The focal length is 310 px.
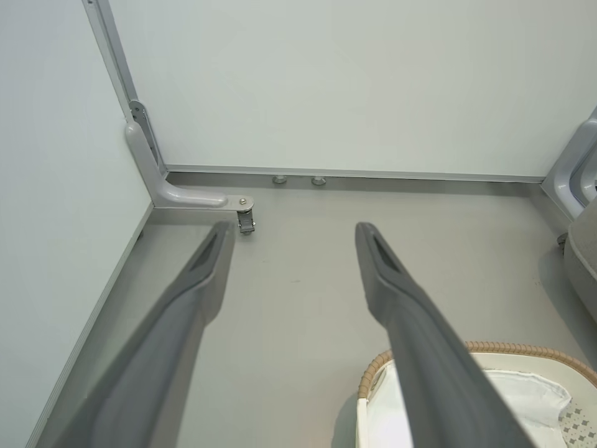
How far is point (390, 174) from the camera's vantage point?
2.407 ft

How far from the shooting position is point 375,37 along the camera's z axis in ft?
1.71

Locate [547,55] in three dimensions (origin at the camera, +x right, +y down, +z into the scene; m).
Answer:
(0.459, -0.310, 0.548)

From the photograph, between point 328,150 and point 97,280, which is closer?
point 97,280

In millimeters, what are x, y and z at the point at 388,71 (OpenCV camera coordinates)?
(169, -284, 565)

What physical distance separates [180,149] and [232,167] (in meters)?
0.12

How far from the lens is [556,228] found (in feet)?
2.34

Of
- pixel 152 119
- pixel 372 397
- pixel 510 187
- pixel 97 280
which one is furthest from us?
pixel 510 187

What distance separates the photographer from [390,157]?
710 millimetres

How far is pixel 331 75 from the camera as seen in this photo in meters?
0.57

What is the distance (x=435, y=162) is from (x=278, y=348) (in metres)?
0.55

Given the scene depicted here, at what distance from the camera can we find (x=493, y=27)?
1.686 ft

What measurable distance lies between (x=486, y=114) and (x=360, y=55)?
300 mm

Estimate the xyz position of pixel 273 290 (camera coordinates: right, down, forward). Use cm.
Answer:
(-4.1, 11.6, 53.1)

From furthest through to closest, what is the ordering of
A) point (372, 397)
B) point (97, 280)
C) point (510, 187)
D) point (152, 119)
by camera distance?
point (510, 187)
point (152, 119)
point (97, 280)
point (372, 397)

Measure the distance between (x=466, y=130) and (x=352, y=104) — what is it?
26.0 cm

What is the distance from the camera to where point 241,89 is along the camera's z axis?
581 millimetres

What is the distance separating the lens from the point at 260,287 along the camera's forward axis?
532mm

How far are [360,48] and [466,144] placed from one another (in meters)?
0.33

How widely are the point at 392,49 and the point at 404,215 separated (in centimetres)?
33.6

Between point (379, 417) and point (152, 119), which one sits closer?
point (379, 417)

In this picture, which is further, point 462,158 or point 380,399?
point 462,158

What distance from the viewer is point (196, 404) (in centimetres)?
41.0
